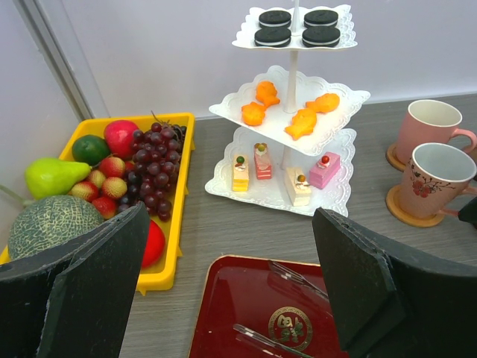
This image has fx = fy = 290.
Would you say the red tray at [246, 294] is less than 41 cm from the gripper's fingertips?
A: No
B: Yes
B
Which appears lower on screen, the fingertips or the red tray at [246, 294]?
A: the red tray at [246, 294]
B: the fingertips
A
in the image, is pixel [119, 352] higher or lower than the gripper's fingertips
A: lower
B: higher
A
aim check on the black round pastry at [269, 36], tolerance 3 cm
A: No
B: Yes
A
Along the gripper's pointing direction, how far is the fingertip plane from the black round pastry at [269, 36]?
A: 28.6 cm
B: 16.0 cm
A
